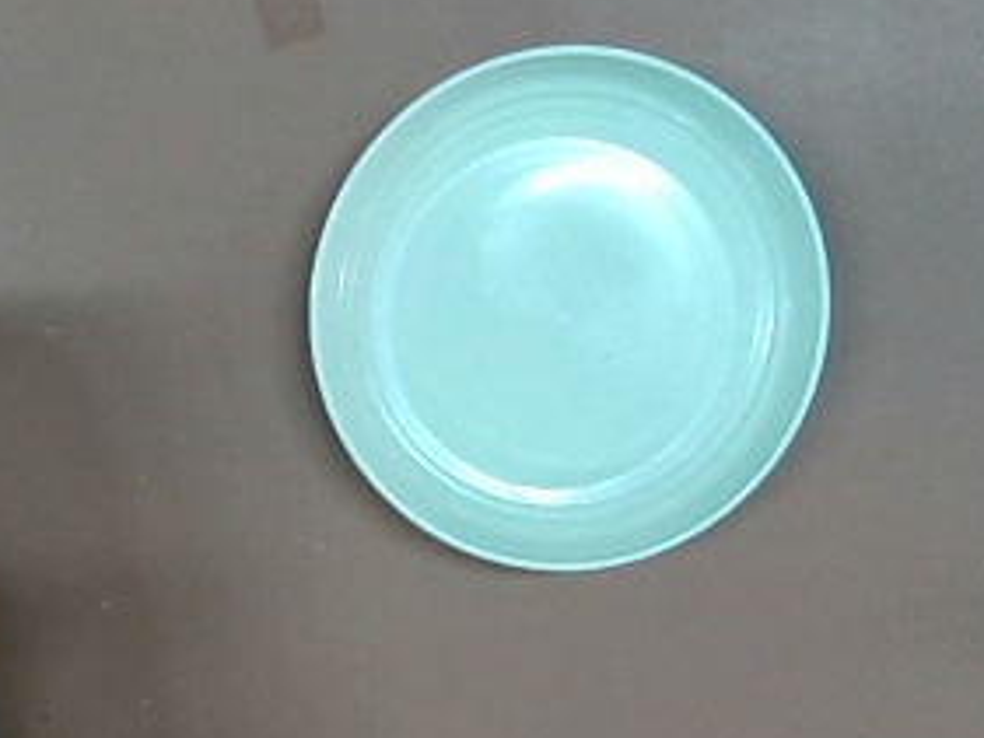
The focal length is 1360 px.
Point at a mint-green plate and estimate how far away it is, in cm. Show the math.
Position in the image: (569, 302)
Opposite edges: (569, 47), (569, 568)
Size in the image = 568 - 47 = 521 px
Actual size ≈ 19.9 cm
Depth = focal length × actual size / size in the image = 1360 × 19.9 / 521 = 51.9 cm
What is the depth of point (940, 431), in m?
0.549
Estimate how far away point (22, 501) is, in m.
0.558
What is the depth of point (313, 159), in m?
0.531
